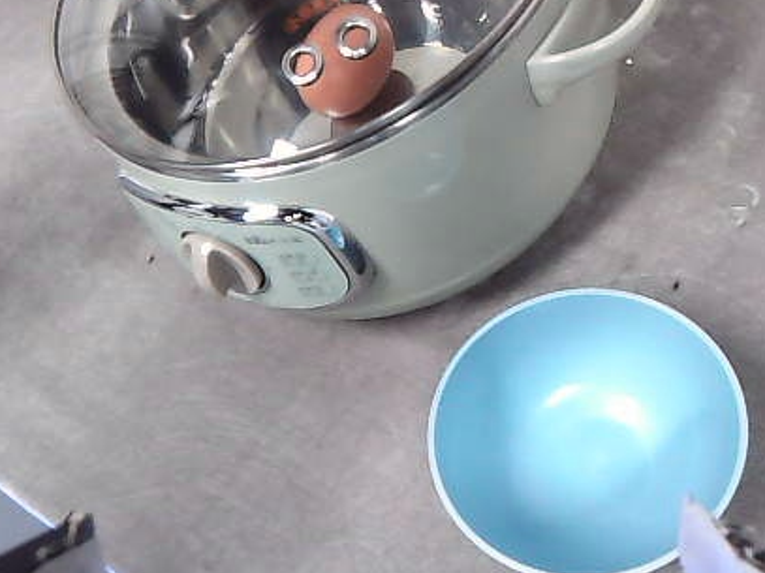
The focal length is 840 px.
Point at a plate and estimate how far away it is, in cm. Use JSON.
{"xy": [589, 434], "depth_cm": 37.4}
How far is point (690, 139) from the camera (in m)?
0.428
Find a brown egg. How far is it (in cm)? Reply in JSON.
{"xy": [348, 62], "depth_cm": 40.0}
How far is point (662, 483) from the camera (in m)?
0.350
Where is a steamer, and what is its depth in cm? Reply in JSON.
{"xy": [405, 190], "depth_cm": 33.2}
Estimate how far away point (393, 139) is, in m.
0.313
